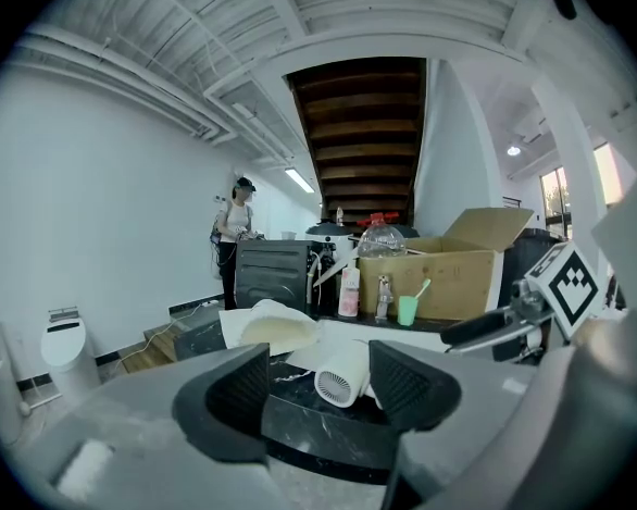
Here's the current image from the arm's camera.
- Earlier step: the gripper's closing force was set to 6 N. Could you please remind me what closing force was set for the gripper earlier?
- The gripper's closing force was set to 6 N.
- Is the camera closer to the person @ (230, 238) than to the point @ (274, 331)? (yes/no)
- no
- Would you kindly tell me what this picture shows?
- It shows a gripper's view of a cluttered counter in a white-walled room, with a person standing in the background beneath an exposed ceiling.
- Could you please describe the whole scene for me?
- A gripper with dark jaws points towards a dark counter holding a white, rounded object with a slotted end, a green cup, some bottles and an open cardboard box. Behind it, a person in a cap stands near a white wall, and the underside of a wooden staircase is visible above. A white toilet-like fixture stands on the left, and a black-and-white patterned marker is on the right.
